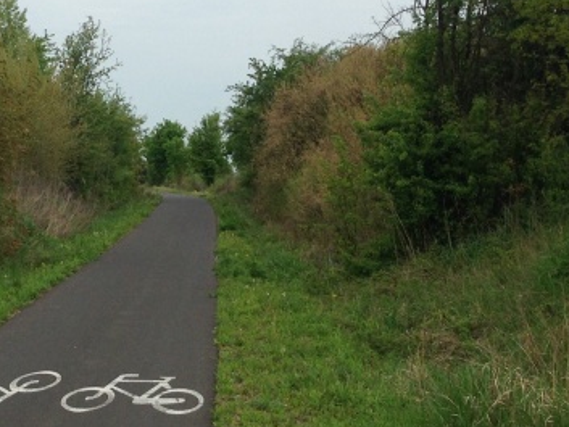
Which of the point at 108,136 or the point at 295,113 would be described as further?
the point at 108,136

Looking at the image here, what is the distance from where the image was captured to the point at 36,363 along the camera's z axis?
979 cm

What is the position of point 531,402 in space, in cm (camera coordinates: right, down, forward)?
(158, 124, 652)

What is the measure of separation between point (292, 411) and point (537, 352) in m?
1.99

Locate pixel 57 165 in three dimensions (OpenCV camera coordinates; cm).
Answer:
(-783, -169, 3179)

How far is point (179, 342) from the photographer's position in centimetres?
1118

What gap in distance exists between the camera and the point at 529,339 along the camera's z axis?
8.25 metres

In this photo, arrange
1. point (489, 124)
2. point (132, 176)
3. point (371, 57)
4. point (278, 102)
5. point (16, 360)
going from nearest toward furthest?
point (16, 360)
point (489, 124)
point (371, 57)
point (278, 102)
point (132, 176)

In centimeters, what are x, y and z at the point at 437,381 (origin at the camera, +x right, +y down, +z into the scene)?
(121, 136, 793)

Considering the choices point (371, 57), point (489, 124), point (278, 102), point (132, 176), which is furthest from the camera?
point (132, 176)

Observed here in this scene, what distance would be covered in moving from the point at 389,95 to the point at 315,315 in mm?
6751

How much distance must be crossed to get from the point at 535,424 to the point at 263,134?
33.7 metres

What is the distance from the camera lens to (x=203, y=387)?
8.95 meters

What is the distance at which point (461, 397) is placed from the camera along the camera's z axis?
7059 mm

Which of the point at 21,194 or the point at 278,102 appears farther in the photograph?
the point at 278,102

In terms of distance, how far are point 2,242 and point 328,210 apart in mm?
6671

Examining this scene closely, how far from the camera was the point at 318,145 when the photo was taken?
25.4 metres

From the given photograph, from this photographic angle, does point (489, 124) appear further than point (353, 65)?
No

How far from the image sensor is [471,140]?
14.7 meters

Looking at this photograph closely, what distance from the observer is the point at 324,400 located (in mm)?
8305

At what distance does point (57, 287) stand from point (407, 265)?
588cm

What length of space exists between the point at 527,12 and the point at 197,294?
6.55 m

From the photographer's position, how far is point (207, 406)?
823 centimetres
